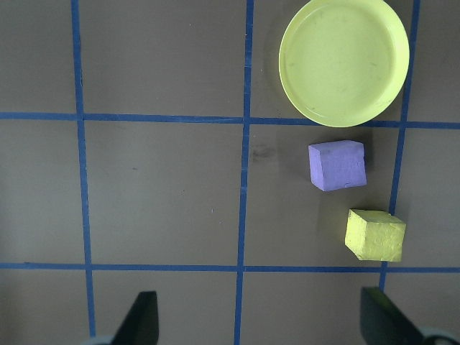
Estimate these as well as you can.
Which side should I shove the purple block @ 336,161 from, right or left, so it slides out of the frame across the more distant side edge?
Right.
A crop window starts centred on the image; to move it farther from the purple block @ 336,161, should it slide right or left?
Left.
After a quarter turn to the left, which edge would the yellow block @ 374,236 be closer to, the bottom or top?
Top.
